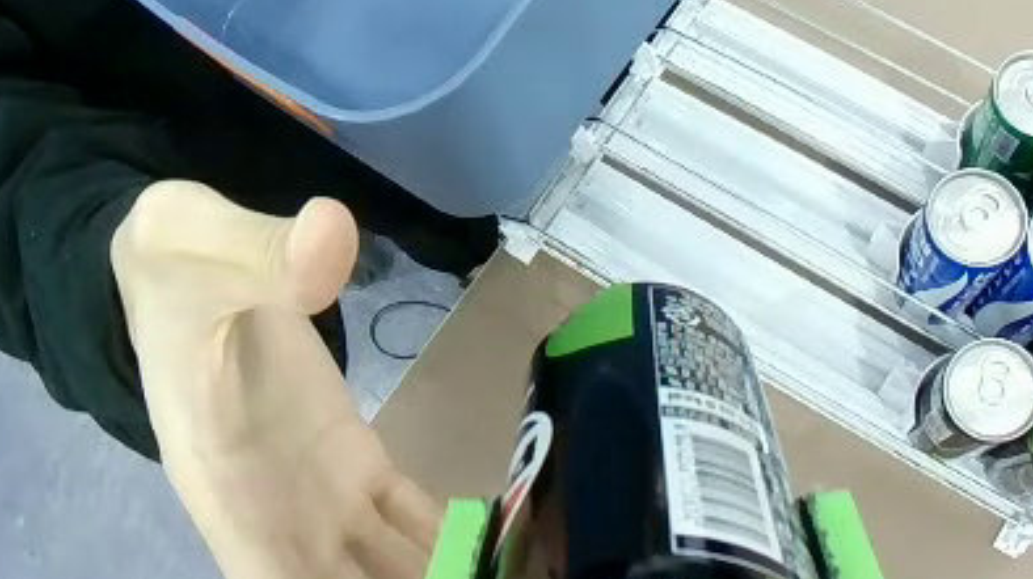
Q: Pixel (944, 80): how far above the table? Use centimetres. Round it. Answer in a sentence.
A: It's 0cm up.
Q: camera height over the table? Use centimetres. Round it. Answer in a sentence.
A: The camera is at 58cm.
